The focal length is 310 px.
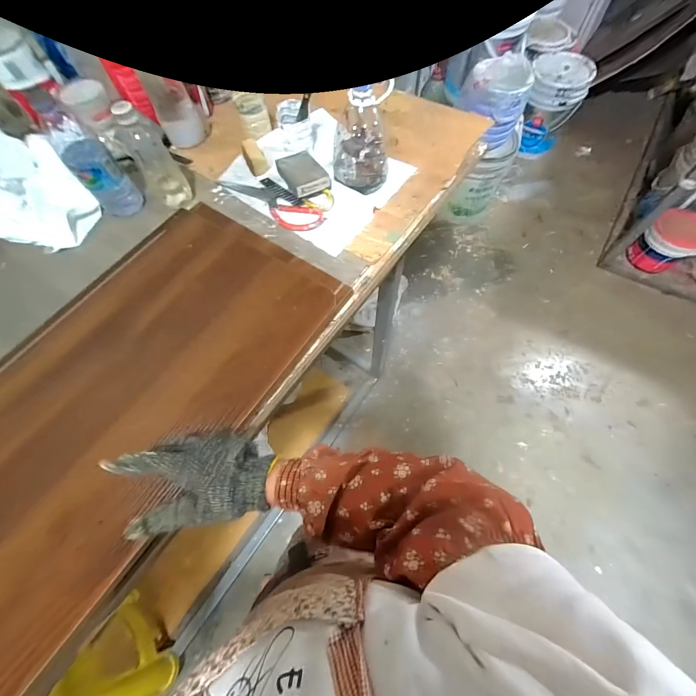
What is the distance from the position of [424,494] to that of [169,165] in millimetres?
627

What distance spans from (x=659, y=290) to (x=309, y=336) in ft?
5.674

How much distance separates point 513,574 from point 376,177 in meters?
0.582

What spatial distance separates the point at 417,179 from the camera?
0.599 meters

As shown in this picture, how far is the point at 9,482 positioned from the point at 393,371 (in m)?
1.128

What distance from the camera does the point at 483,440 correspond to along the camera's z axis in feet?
4.055

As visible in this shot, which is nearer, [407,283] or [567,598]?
[567,598]

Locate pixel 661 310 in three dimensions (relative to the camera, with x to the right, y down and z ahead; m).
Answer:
(1.407, -0.168, 1.410)

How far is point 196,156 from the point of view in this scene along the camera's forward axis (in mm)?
655

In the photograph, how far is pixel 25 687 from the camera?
0.986 feet

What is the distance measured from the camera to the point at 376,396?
1.296 metres

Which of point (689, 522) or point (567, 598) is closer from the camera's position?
point (567, 598)

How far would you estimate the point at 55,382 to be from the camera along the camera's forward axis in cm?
42.5

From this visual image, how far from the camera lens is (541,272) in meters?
1.544

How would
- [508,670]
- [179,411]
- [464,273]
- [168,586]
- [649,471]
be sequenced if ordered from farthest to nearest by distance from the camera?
[464,273], [649,471], [168,586], [179,411], [508,670]

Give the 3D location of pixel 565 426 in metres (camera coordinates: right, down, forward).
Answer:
(0.834, 0.300, 1.204)

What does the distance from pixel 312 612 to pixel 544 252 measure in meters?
1.776

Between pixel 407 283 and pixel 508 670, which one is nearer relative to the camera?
pixel 508 670

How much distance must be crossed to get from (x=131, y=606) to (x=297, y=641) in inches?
47.98

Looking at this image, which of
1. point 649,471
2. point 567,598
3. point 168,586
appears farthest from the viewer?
point 649,471

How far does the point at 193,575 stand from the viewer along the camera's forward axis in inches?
41.37

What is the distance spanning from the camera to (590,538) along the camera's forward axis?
106.8cm

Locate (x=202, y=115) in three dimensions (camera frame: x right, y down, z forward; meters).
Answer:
(-0.306, -0.486, 0.656)
